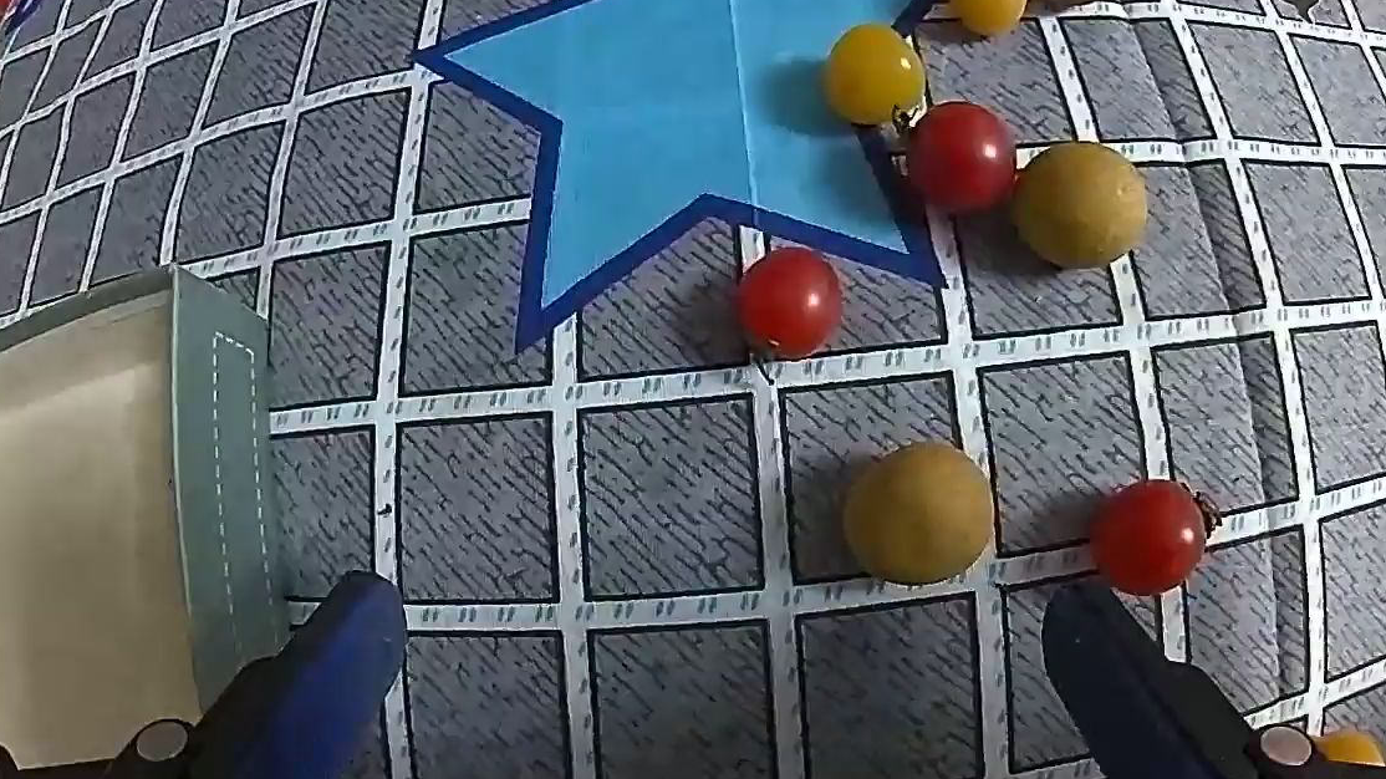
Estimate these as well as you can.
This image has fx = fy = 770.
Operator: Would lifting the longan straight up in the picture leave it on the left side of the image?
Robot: No.
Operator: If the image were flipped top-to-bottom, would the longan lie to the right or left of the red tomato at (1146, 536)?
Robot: Left.
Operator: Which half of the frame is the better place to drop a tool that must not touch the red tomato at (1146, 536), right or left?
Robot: Left.
